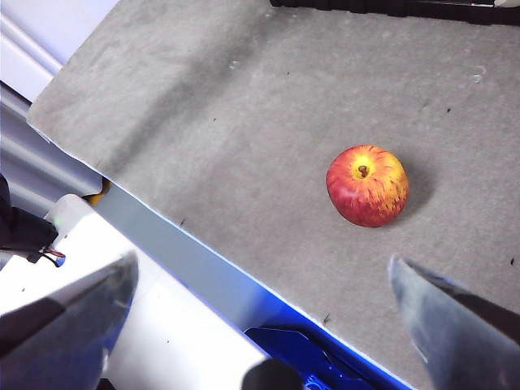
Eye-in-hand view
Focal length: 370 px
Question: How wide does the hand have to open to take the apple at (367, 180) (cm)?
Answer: I'd put it at 6.6 centimeters.

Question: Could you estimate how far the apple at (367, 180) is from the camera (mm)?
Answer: 312 millimeters or so.

